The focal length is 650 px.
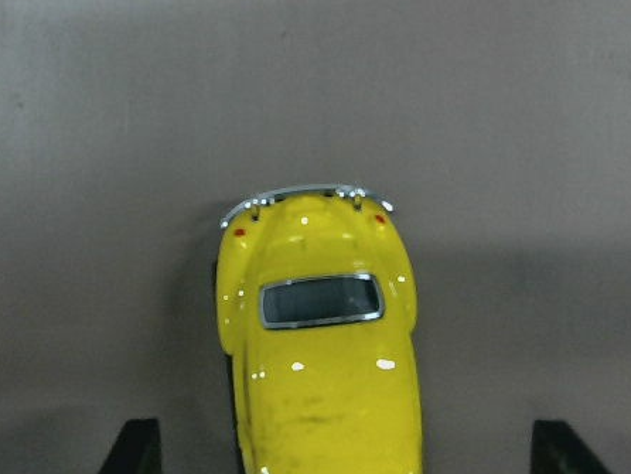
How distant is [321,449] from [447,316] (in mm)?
54

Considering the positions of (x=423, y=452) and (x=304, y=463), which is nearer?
(x=304, y=463)

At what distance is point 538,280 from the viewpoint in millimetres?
176

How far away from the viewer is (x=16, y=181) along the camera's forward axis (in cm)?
16.2

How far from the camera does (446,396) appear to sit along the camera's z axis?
7.02 inches

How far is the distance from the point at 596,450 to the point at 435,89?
10.7 centimetres

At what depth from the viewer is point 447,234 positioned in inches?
6.78

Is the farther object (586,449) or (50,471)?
(50,471)

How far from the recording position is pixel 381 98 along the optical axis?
0.545ft

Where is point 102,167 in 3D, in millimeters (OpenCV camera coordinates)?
(-54, -18, 163)

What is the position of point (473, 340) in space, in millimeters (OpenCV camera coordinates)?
(42, 27, 177)

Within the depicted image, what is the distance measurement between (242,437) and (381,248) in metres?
0.052

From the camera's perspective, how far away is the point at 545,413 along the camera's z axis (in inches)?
7.13

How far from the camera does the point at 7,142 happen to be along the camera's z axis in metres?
0.160

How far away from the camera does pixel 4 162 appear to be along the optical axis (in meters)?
0.161

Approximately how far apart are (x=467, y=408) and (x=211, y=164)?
9.4 centimetres

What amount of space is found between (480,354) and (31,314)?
11.8 centimetres

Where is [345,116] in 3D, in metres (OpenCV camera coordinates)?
(0.008, -0.031, 0.166)

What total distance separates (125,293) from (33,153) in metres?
0.042

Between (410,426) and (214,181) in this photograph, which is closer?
(410,426)

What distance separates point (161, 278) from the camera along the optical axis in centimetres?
16.8
